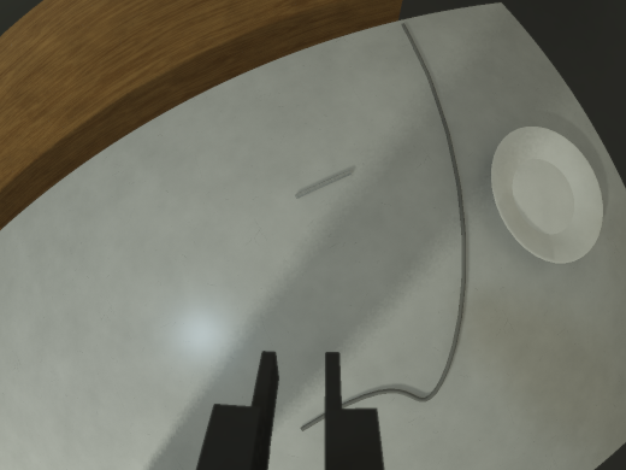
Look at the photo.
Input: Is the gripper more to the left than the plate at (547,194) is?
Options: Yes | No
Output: Yes
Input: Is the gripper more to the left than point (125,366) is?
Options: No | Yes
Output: No
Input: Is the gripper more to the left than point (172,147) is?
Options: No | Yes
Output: No
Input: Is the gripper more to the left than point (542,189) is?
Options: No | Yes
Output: Yes
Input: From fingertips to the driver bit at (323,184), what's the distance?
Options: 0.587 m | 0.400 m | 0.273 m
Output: 0.273 m
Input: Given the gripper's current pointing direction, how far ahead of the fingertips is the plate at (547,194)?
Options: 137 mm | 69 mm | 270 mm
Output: 270 mm
